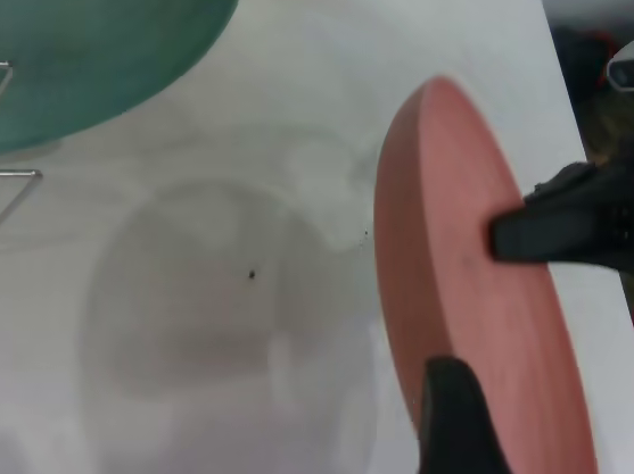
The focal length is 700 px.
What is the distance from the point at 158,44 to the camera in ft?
0.881

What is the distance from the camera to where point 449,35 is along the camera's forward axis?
2.088 ft

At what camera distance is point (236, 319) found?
1.246 ft

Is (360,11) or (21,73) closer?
(21,73)

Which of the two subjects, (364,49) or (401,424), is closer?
(401,424)

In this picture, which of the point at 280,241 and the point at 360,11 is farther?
the point at 360,11

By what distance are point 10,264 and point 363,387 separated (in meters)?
0.221

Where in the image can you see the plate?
[474,342]

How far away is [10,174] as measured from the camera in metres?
0.304

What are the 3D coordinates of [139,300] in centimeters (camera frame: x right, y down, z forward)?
(-8.7, 3.1, 34.3)

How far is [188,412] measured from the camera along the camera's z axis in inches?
13.53

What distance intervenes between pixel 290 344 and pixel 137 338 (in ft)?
0.319

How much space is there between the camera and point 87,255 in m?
0.331

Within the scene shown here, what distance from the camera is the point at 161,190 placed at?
1.217ft

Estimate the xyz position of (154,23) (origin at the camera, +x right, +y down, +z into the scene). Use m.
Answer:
(-0.060, -0.078, 0.258)

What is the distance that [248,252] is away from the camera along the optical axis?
0.400 metres

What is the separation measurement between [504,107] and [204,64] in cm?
35.2

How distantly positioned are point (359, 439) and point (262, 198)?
0.511 feet
